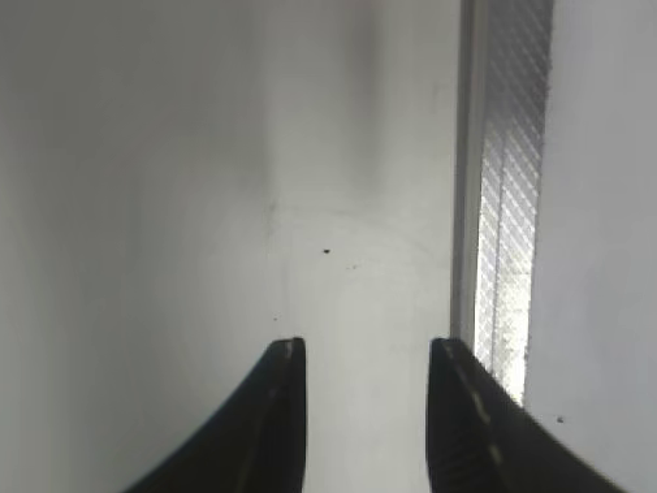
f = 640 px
Q: I want to know how far the surface at (81, 488) is from the camera. Tell me briefly.
A: Close to 197 millimetres.
Q: the depth at the surface at (223, 237)? Tell me briefly.
A: Close to 172 millimetres.
Q: what's the real distance the surface at (81, 488) to the surface at (130, 431)
Answer in a sentence.
A: I get 25 millimetres.
Q: What is the true 3D distance from the surface at (151, 333) to the surface at (223, 237)? Tell me briefly.
A: ~35 millimetres
Q: Depth to the surface at (82, 392), please. Tell me briefly.
A: Estimated at 186 millimetres.
Q: What's the as-the-crow-flies distance from the surface at (48, 39) to the surface at (82, 392)? Answer in a sentence.
A: They're about 96 millimetres apart.
Q: Where along the depth axis is the surface at (130, 431), counting from the camera? Answer in a sentence.
A: The camera is 191 millimetres from the surface at (130, 431).
